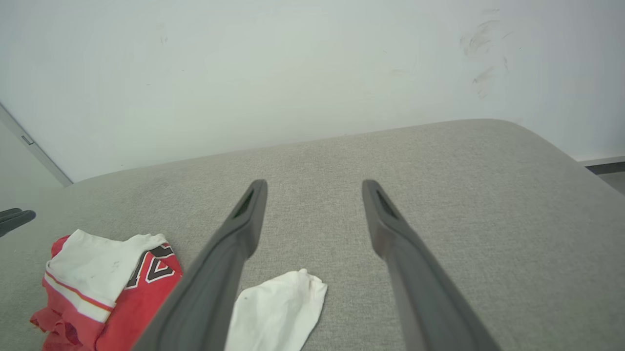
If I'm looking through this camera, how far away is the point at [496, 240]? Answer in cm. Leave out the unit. 24.0
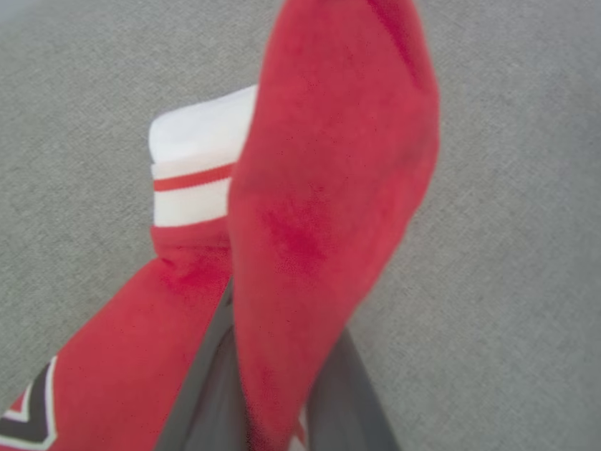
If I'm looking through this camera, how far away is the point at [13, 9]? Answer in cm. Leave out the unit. 24.6
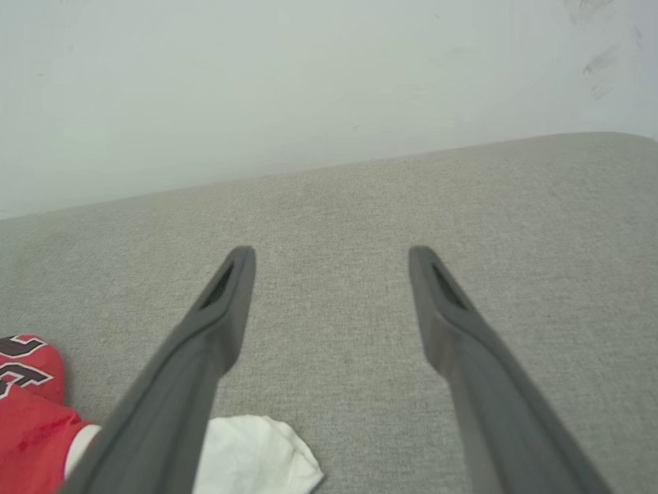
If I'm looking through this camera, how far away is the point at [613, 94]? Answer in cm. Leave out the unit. 58.1
